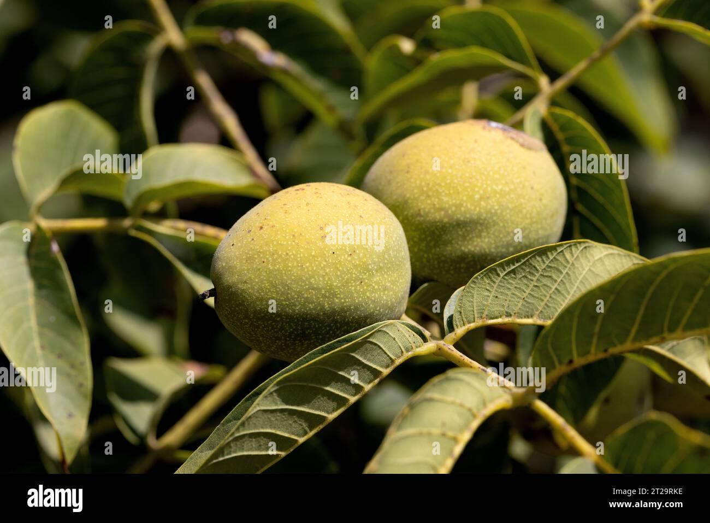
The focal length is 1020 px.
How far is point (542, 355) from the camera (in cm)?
23.2
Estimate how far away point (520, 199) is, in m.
0.246
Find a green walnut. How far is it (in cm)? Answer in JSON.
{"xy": [468, 197], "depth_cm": 24.4}
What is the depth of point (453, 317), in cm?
23.1
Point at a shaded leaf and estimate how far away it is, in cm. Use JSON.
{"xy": [305, 399], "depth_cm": 21.1}
